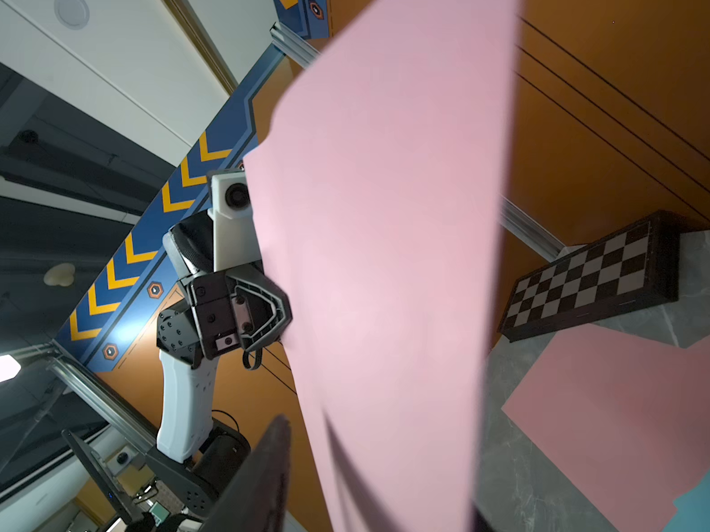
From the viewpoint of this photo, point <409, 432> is 3.4 inches away.
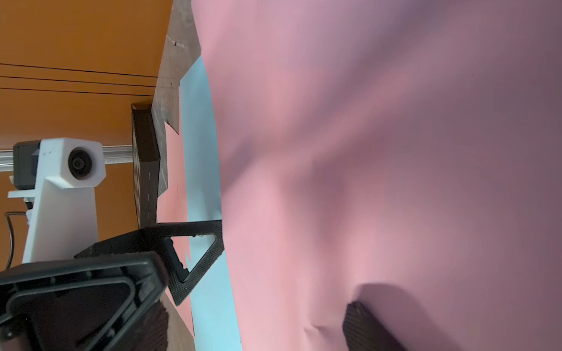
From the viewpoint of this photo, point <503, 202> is 2.5 inches away.
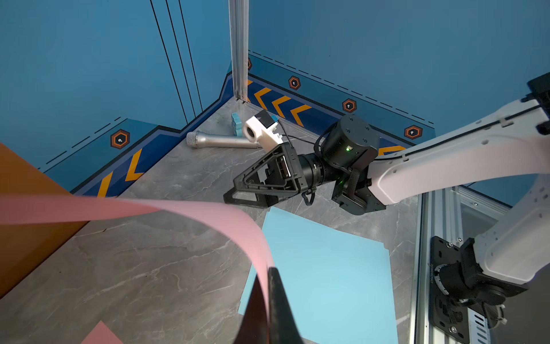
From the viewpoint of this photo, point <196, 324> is 14.2 inches away.
